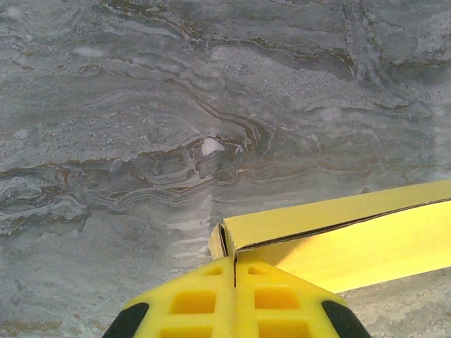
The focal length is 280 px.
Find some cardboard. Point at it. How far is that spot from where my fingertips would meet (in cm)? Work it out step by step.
Where the fingertips would meet: at (232, 273), depth ≈ 9.3 cm
Cardboard: at (359, 241), depth ≈ 10.8 cm
Forward = object depth - fingertip depth = 10.8 - 9.3 = 1.5 cm
Right of the fingertips ≈ 5.0 cm
Down from the fingertips ≈ -0.7 cm
Total distance = √(forward² + right² + down²) = √(1.5² + 5.0² + (-0.7)²) = 5.3 cm
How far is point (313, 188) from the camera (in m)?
0.258
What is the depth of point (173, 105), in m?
0.284
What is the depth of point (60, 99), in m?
0.278
